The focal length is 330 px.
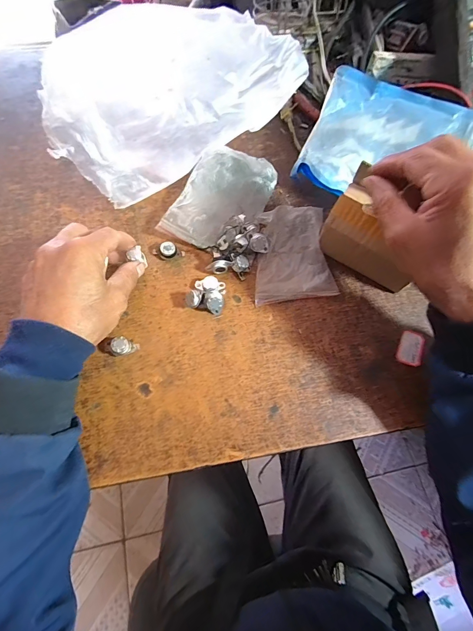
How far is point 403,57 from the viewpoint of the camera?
449 mm

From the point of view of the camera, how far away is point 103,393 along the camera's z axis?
0.306m

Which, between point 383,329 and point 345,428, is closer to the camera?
point 345,428

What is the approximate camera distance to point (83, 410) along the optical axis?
300 mm

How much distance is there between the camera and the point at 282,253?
0.367 meters

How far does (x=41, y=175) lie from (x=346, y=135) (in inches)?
14.63

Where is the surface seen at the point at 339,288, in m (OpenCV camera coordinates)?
(0.112, -0.029, 0.358)

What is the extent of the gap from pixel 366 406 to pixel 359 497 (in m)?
0.339

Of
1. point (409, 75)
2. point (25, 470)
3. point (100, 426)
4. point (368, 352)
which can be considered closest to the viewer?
point (25, 470)

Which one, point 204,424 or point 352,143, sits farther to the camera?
point 352,143

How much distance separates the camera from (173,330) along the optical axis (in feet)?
1.092

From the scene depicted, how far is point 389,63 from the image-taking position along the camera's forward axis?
45.7 cm

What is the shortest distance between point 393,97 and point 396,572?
0.660 m

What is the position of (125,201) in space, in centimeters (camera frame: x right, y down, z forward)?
(-12.4, -12.8, 36.7)

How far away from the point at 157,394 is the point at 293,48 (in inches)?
14.84

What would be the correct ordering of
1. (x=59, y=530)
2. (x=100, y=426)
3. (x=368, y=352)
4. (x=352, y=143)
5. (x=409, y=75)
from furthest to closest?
(x=409, y=75) → (x=352, y=143) → (x=368, y=352) → (x=100, y=426) → (x=59, y=530)

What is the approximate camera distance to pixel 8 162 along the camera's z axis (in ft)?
1.317

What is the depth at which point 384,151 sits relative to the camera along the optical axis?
1.295 ft

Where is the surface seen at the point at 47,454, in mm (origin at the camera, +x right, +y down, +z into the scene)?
(-134, 98, 232)

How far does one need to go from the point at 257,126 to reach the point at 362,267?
0.687 ft

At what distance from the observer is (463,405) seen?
0.851 ft

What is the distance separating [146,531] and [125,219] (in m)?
0.982
